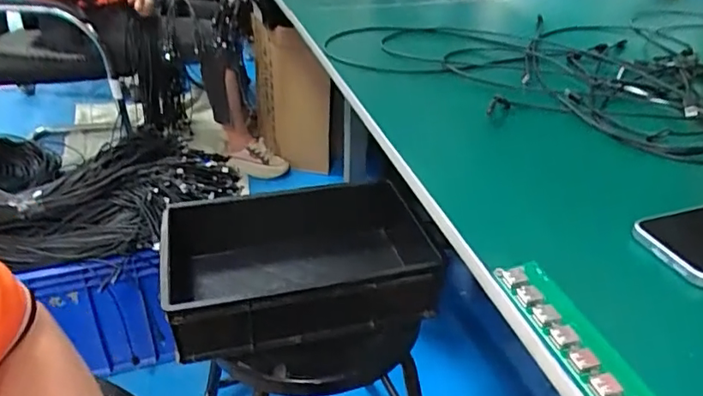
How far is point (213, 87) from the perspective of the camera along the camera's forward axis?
1773 millimetres

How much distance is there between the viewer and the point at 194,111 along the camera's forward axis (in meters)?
2.21

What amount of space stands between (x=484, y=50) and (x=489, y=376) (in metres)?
0.97

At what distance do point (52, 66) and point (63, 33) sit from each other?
110mm

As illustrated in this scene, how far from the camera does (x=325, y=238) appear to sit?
941mm

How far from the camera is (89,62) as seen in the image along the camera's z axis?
159.0 centimetres

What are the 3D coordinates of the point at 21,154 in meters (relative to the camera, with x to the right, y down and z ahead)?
(-0.762, -0.100, 1.323)

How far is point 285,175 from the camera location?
201.9cm

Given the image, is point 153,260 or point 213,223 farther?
point 153,260

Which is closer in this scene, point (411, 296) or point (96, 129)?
point (411, 296)

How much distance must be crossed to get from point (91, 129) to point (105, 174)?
1.19 m

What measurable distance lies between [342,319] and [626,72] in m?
0.53

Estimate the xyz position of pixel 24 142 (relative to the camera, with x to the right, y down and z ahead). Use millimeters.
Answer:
(-764, -129, 1340)

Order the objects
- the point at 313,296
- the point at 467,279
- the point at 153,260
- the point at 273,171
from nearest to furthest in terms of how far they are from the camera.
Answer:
the point at 313,296, the point at 153,260, the point at 467,279, the point at 273,171

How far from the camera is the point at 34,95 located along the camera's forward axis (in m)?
2.52

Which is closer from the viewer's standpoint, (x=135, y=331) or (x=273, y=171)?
(x=135, y=331)

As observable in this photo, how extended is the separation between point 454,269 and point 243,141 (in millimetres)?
837

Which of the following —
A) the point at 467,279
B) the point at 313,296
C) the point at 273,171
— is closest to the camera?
the point at 313,296

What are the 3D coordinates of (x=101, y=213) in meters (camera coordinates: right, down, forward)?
(-0.486, 0.031, 1.116)

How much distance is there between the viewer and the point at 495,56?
2.731 feet

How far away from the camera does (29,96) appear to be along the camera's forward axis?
2516mm

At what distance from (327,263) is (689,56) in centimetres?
65.1

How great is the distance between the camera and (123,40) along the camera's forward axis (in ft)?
5.28
